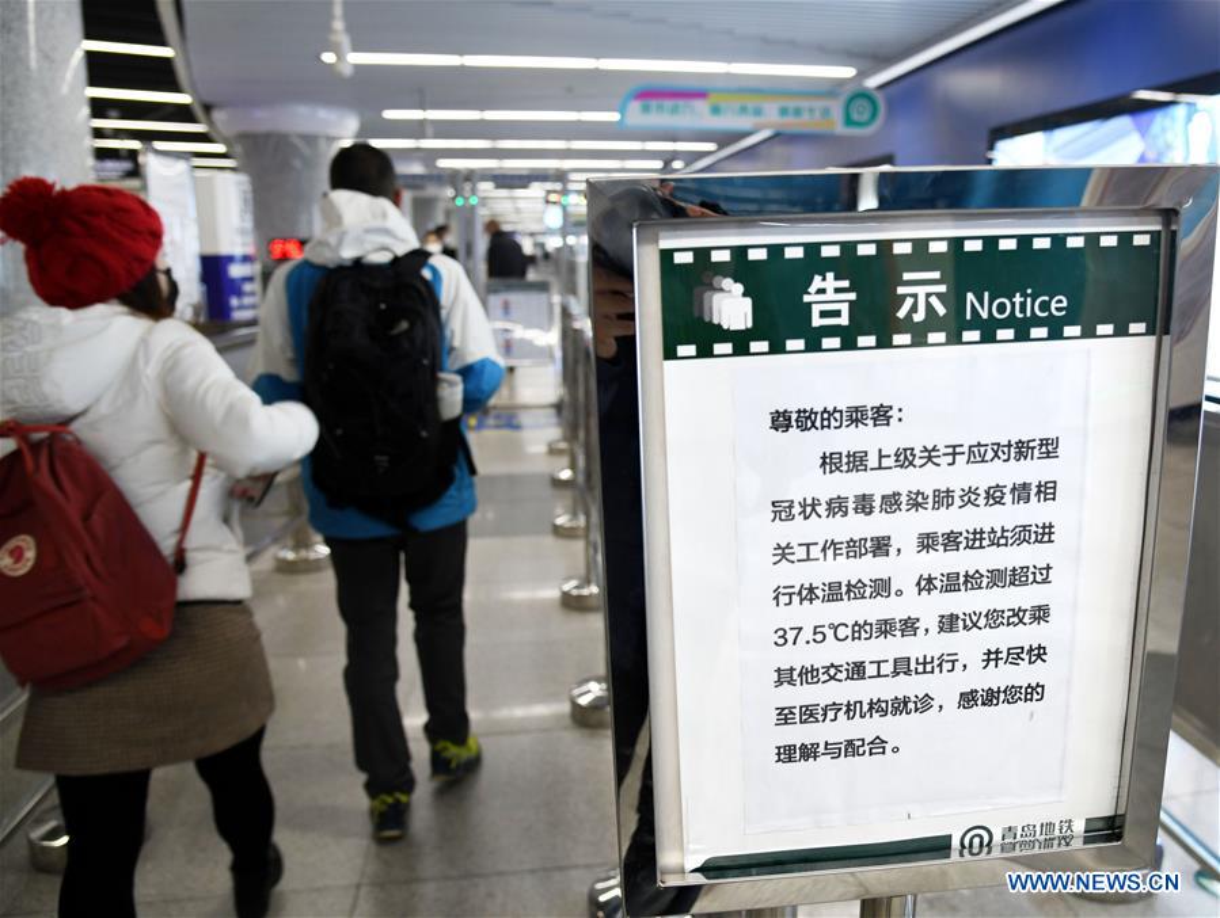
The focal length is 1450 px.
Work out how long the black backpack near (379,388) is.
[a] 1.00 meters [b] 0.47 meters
b
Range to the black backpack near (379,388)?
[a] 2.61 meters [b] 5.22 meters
a
